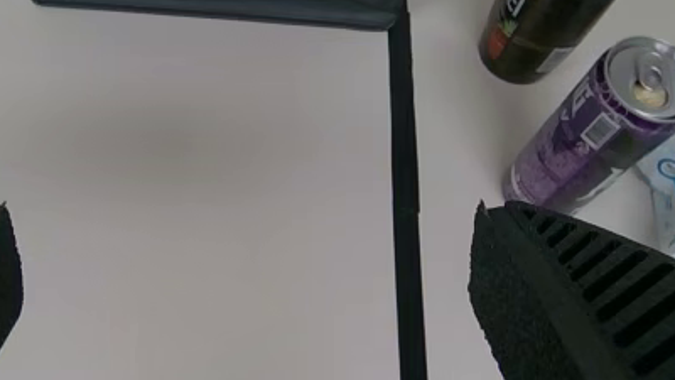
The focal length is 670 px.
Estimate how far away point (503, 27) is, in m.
0.490
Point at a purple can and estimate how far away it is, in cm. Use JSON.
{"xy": [642, 88], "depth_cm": 35.4}
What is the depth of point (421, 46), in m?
0.537
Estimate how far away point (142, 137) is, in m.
0.484
